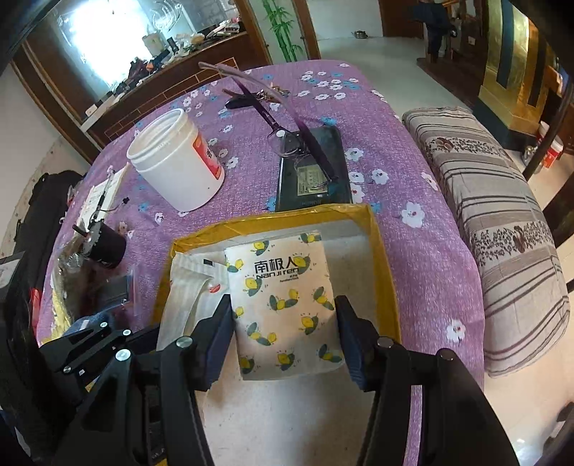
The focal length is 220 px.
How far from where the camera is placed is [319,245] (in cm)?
11.3

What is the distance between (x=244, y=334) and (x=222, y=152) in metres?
0.280

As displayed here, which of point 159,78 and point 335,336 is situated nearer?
point 335,336

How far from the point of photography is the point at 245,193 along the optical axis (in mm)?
248

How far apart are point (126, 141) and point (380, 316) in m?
0.710

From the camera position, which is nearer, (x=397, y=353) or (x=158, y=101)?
(x=397, y=353)

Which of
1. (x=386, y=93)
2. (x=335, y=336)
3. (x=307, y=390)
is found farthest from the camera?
(x=386, y=93)

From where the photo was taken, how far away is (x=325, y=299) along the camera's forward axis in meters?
0.106

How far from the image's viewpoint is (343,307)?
103mm

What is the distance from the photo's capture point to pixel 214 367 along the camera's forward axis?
7.4 cm

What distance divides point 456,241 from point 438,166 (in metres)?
0.352

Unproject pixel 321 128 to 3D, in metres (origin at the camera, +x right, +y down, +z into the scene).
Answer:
(0.048, -0.147, 0.256)

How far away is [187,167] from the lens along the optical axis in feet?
0.689

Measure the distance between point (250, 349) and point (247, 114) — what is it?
37.0cm

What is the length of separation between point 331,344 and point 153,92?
1301 mm

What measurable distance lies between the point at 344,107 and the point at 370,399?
0.350 metres

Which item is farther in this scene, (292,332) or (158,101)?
(158,101)

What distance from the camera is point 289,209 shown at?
0.700 feet

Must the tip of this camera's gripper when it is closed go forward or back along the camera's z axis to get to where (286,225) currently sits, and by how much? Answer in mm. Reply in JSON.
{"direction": "forward", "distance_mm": 41}

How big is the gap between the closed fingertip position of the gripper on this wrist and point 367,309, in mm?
68

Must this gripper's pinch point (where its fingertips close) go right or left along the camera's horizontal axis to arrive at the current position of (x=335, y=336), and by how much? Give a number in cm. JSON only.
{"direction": "right", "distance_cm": 2.4}

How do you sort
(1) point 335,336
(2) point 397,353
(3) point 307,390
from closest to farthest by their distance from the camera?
(2) point 397,353 < (1) point 335,336 < (3) point 307,390

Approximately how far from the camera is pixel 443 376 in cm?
5.1

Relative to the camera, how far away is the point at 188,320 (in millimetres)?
135

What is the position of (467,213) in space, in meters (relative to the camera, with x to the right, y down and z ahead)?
(0.340, -0.054, 0.304)

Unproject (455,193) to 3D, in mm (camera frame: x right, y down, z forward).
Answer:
(341, -99, 335)

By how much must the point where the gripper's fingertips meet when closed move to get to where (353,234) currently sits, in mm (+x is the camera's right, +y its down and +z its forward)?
(55, -43, 45)
